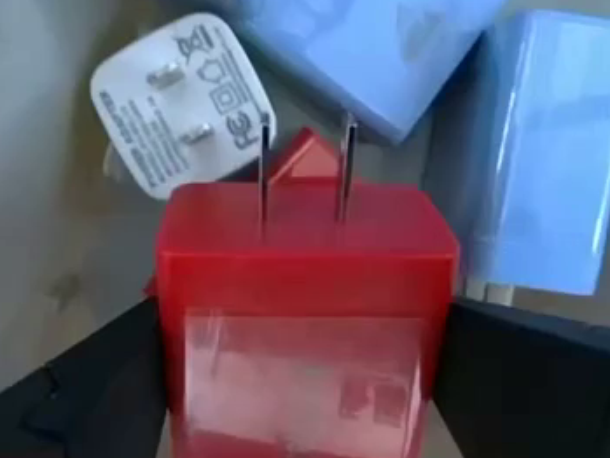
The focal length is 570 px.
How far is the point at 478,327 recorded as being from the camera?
89 millimetres

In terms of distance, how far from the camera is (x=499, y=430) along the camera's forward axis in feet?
0.274

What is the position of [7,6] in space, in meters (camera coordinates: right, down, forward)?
(-0.045, -0.034, 0.081)

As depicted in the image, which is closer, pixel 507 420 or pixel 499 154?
pixel 507 420

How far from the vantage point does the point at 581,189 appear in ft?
0.391

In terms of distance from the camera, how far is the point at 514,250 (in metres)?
0.120

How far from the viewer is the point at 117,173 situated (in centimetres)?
15.0

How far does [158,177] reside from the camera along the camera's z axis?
11.2cm

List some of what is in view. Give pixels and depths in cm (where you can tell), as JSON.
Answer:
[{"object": "white plug", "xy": [182, 104], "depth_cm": 11.0}, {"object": "grey tray floor", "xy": [6, 226]}, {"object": "red plug block", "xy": [303, 348], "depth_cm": 8.9}]

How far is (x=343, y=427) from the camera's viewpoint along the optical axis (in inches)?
3.74

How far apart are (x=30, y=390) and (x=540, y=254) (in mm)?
99

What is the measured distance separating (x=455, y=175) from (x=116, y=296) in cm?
9.6

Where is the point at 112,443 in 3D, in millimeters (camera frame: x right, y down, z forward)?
(-24, 27, 68)

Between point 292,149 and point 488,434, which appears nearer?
point 488,434

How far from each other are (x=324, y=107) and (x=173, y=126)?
1.72 inches

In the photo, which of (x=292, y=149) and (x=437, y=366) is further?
(x=292, y=149)

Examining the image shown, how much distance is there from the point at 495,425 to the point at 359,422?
2.2 centimetres

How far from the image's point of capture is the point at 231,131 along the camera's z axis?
0.112 metres
